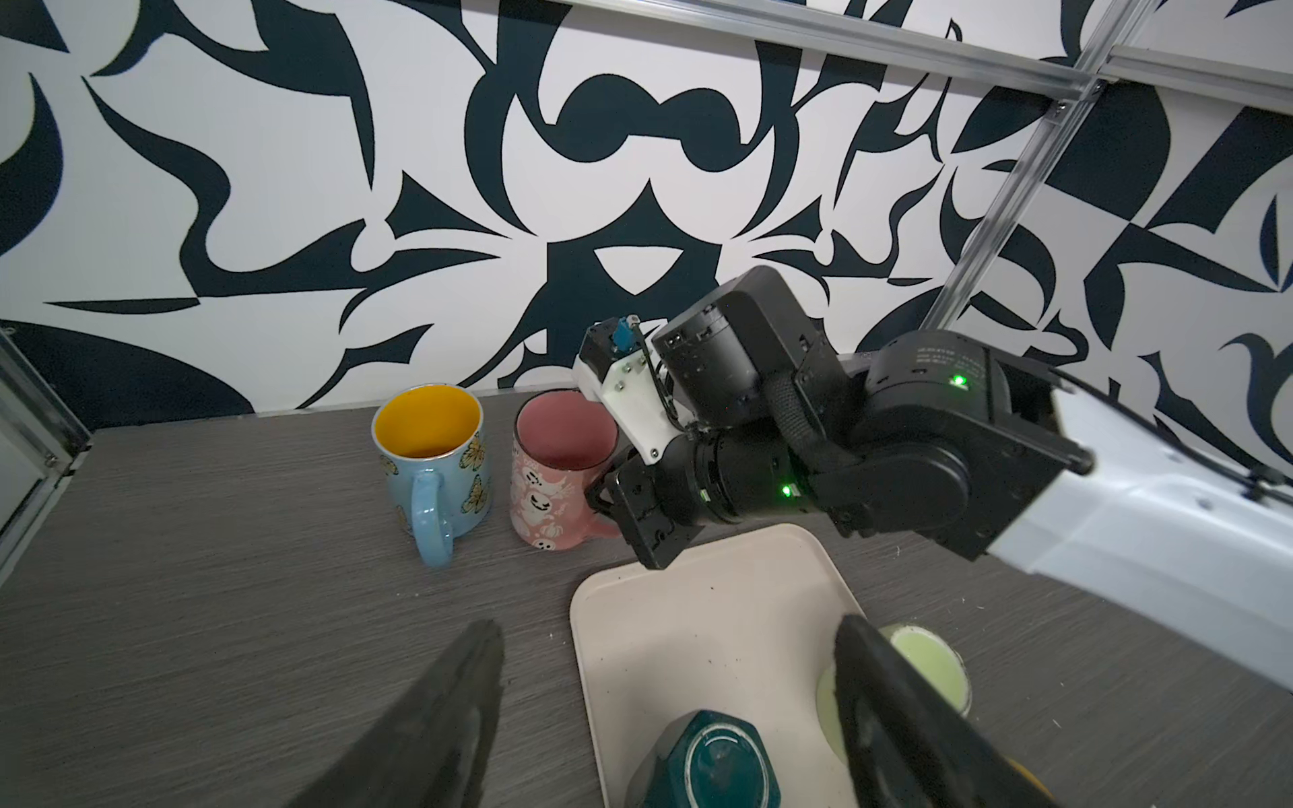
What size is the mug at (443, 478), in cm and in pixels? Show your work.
Physical size ≈ 13.3 cm
Opposite edges: (416, 387), (461, 535)
Size in the image = √((461 - 416)² + (535 - 387)²) = 155 px
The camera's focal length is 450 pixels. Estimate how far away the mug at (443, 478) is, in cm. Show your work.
Distance from the camera = focal length × physical size / size in the image = 450 × 13.3 / 155 = 38.6 cm
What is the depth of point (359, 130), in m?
0.403
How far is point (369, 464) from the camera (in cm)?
47.3
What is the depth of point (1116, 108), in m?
0.600
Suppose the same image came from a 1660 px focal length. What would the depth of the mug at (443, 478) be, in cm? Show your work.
Distance from the camera = focal length × physical size / size in the image = 1660 × 13.3 / 155 = 142.4 cm
